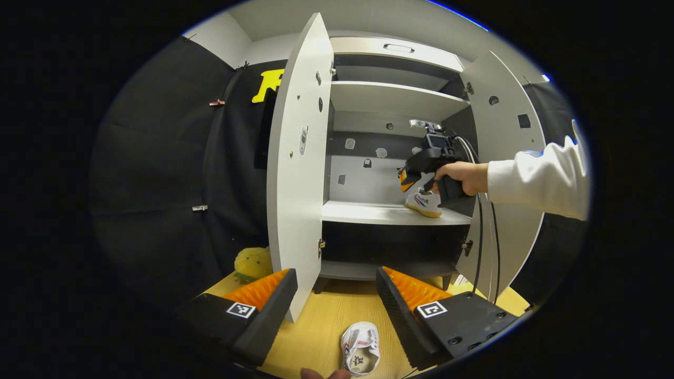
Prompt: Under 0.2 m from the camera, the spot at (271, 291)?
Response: Yep

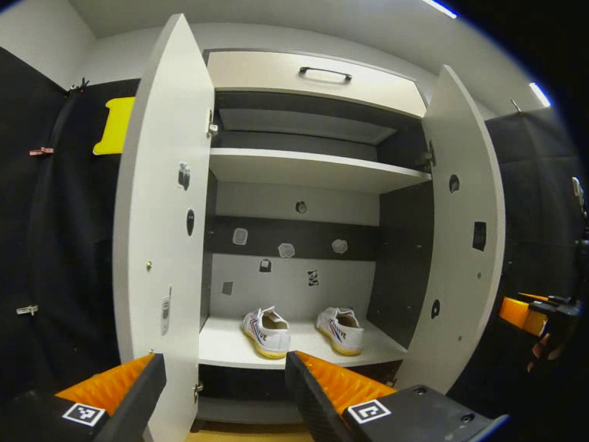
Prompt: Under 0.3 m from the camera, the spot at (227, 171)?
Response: Nope

